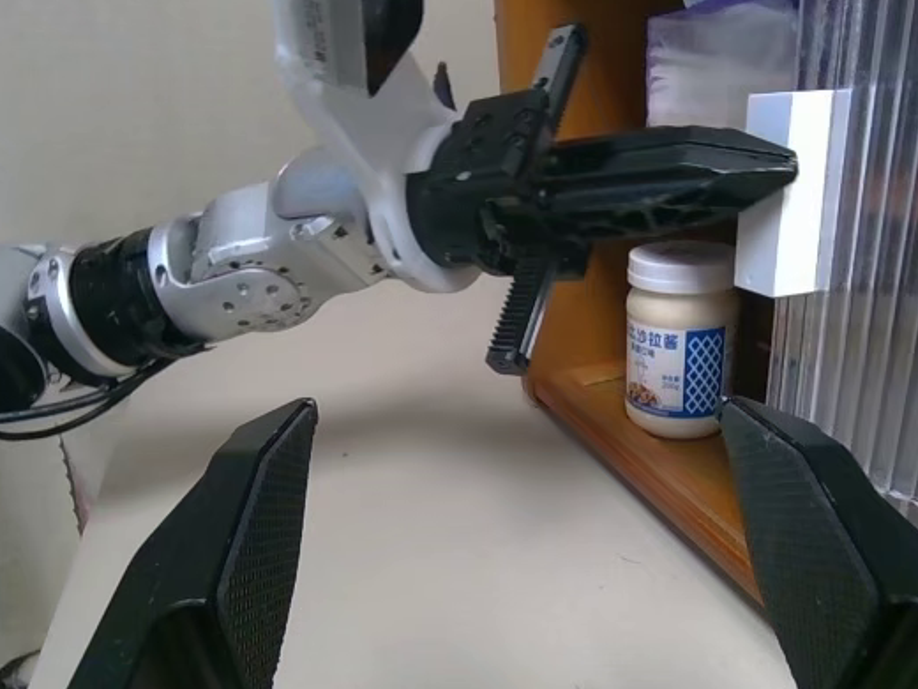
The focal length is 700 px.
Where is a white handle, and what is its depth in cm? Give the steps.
Position in the image: (790, 189)
Opposite edges: (783, 295), (800, 90)
Apparent size = √((800 - 783)² + (295 - 90)²) = 206 px
Real size ≈ 5.4 cm
Distance = focal length · real size / apparent size = 700 · 5.4 / 206 = 18.3 cm
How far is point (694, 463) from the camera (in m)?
0.32
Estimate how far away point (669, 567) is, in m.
0.29
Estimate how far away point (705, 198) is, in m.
0.19
